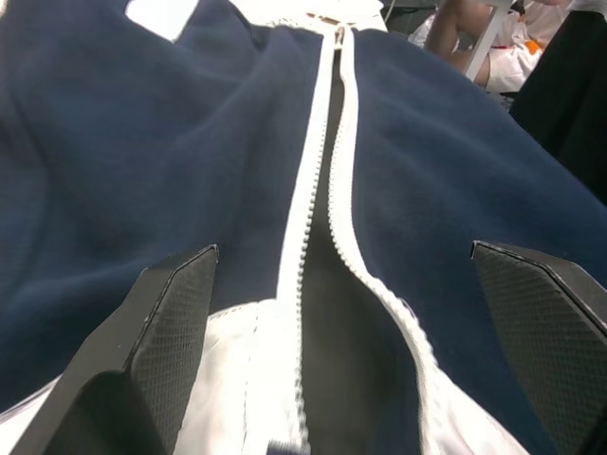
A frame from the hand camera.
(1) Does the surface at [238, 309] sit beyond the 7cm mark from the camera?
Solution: yes
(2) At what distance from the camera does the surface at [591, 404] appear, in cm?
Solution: Somewhere near 6.0cm.
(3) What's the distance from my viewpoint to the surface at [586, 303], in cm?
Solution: About 6.6cm from the camera.
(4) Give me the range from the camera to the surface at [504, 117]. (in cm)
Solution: I'd say 20.2cm.
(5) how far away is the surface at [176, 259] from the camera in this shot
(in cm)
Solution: About 8.3cm.
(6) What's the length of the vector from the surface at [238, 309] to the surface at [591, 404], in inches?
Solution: It comes to 3.1in.
